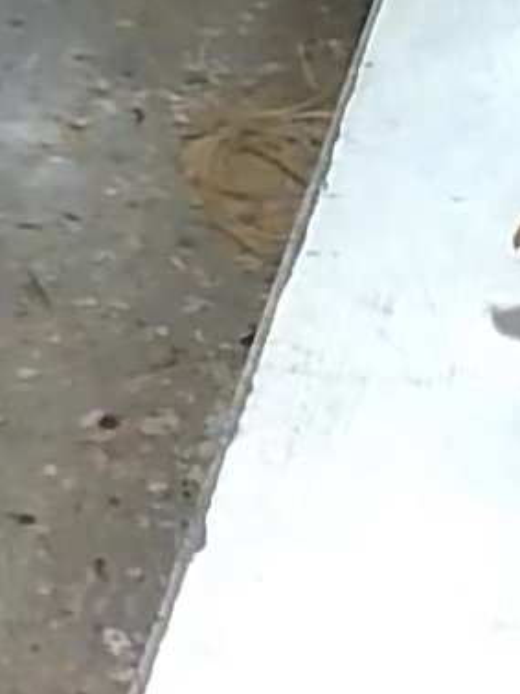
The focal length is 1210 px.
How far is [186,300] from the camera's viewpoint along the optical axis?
179.0 centimetres

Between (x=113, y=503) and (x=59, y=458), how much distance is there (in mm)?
113

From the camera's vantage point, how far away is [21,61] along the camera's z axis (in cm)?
207.3

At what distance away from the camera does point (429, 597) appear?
0.52m

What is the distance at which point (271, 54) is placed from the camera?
223.8 cm

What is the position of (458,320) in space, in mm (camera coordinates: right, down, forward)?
(103, -14, 625)

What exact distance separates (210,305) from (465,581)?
4.244ft

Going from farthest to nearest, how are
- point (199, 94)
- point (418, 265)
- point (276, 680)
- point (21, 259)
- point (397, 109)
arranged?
point (199, 94) > point (21, 259) > point (397, 109) > point (418, 265) > point (276, 680)

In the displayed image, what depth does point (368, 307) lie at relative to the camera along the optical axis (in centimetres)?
62.5

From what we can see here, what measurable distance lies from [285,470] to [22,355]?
1.18 meters

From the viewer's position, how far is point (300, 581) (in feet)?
1.72

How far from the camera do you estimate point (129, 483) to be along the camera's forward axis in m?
1.58

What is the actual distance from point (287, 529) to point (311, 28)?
1.91 meters

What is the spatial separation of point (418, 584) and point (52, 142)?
5.150ft

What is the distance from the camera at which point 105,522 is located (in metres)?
1.52

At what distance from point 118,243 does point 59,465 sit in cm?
39.1

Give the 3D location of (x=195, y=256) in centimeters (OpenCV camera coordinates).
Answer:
(-9.7, -13.7, 186.0)

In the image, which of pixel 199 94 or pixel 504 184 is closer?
pixel 504 184

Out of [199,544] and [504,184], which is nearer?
[199,544]

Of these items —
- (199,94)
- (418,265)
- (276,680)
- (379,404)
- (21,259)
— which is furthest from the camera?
(199,94)

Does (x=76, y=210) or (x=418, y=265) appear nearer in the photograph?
(x=418, y=265)

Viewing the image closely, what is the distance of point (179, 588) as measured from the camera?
522 mm

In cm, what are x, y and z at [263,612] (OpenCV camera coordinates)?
(0.2, 11.4, 51.3)
